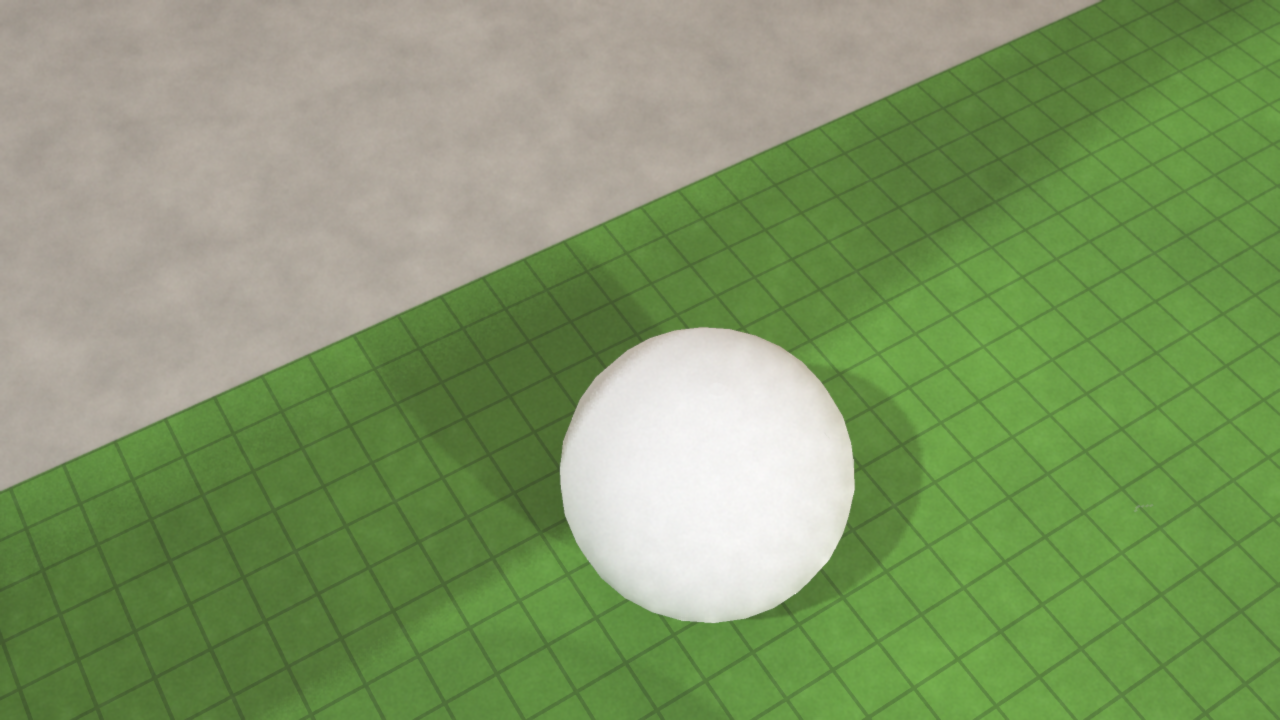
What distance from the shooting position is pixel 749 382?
191 millimetres

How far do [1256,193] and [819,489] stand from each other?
154 millimetres

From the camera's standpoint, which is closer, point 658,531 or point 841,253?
point 658,531

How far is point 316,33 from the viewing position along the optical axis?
1.355 metres

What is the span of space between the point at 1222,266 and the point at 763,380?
0.435 ft

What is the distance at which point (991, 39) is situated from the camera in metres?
1.378

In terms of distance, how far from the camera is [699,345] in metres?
0.197

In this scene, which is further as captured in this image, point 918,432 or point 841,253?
point 841,253

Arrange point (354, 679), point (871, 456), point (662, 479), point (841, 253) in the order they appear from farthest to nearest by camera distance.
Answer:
point (841, 253)
point (871, 456)
point (354, 679)
point (662, 479)

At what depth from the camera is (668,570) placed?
190 mm

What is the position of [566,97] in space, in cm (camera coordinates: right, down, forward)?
(-7.5, -26.9, 130.6)

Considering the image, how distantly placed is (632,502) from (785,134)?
1131mm

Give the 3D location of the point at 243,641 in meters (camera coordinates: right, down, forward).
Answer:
(-0.067, 0.047, 0.215)

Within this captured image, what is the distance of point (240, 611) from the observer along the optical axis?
218 mm

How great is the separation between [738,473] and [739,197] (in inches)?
4.22

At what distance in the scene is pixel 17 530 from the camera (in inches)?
8.89

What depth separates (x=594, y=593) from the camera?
0.222 metres
